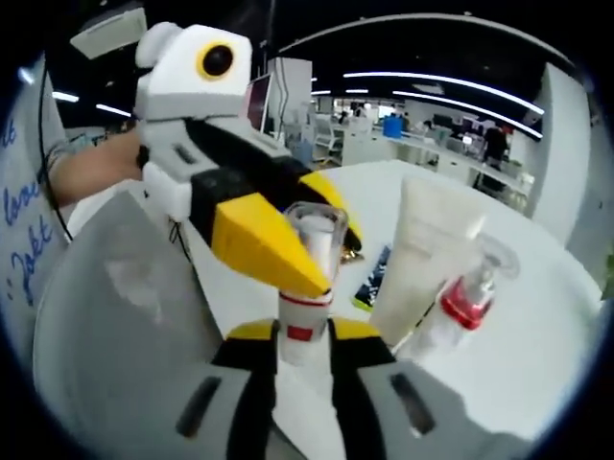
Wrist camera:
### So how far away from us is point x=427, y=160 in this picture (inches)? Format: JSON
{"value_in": 135.6}

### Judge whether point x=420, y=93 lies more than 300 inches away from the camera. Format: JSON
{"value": false}

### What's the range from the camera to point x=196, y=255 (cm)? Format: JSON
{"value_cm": 33.1}

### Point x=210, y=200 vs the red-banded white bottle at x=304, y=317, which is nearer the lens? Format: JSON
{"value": "point x=210, y=200"}

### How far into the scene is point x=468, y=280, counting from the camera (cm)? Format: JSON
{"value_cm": 9.4}

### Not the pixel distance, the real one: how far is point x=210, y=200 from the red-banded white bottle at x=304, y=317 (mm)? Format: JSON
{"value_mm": 71}

